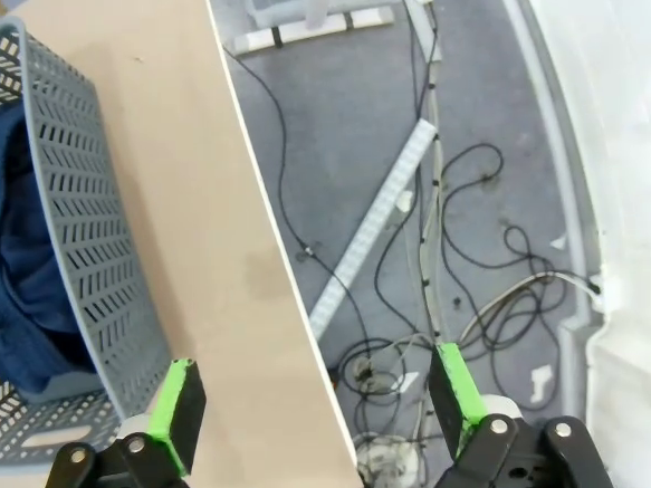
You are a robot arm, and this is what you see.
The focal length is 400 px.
The distance from the surface at 265,50 to the surface at 541,48 is 93.0cm.
In this image, the depth of the surface at 541,48 is roughly 115.7cm.
Looking at the surface at 261,426 and the surface at 626,254, the camera sits closer to the surface at 261,426.
Taking depth into account, the surface at 388,60 and the surface at 626,254 are 98.8cm apart.
Judging by eye, the surface at 494,133 is 122.2cm from the camera.
